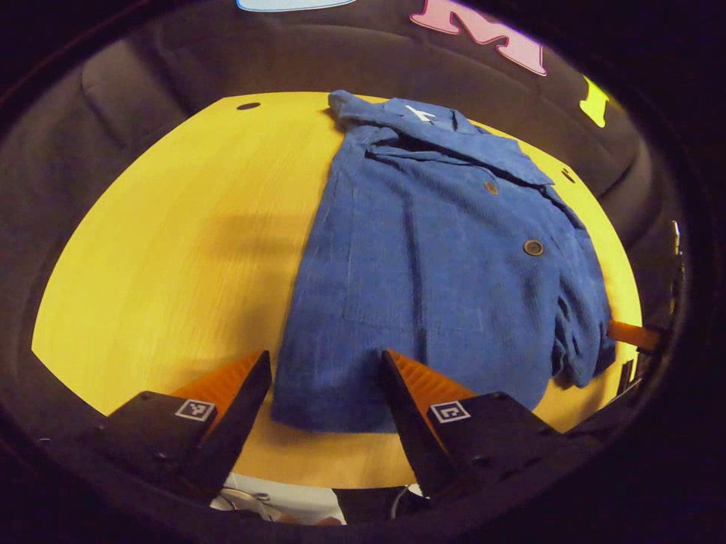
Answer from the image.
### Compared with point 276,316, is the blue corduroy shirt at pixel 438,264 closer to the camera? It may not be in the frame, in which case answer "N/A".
No

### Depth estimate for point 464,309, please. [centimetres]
18.2cm

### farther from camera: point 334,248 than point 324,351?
Yes

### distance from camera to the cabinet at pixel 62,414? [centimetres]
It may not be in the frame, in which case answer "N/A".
N/A

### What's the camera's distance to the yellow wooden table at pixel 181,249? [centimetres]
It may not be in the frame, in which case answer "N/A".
18.0cm

